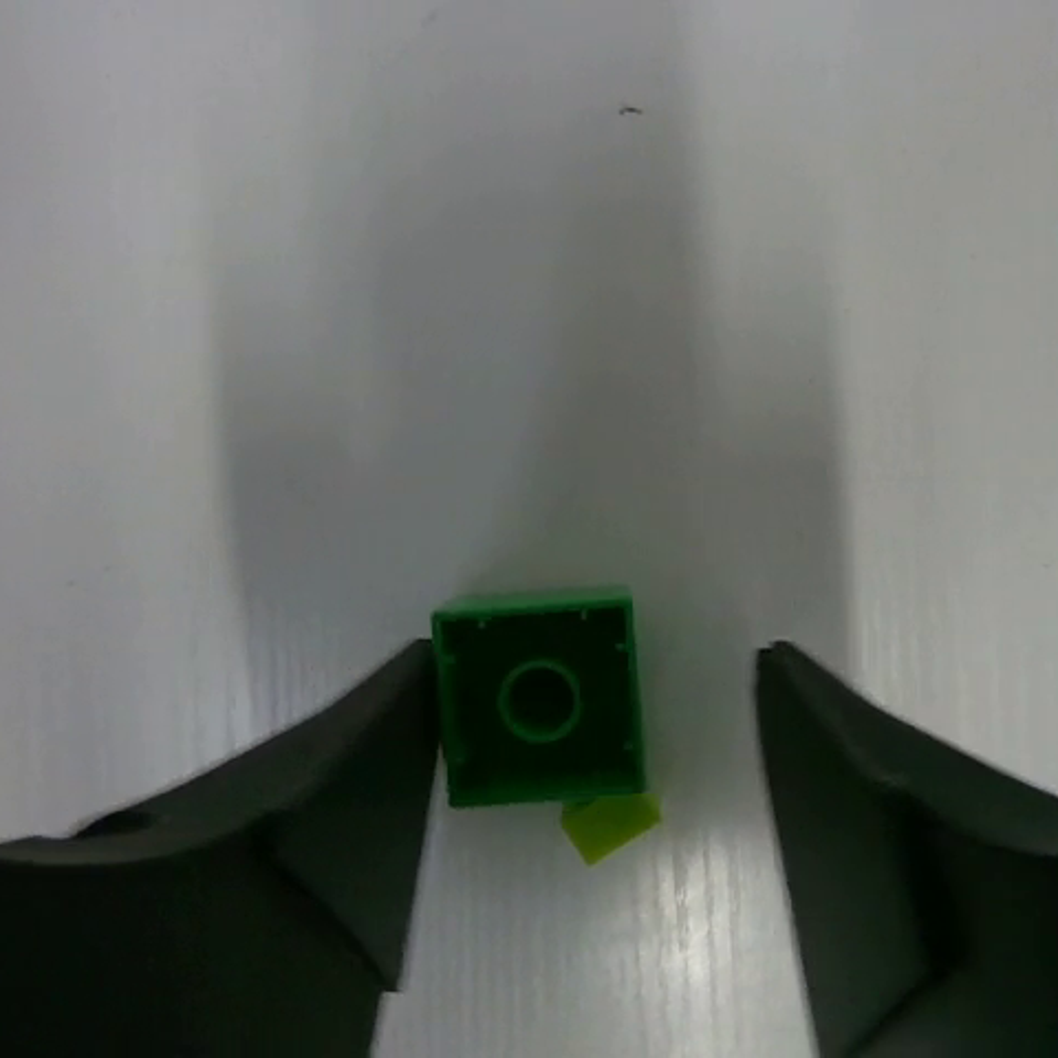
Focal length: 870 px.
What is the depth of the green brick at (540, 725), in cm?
13.4
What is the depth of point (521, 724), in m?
0.135
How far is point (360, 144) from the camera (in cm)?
15.1
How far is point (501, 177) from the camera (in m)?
0.152
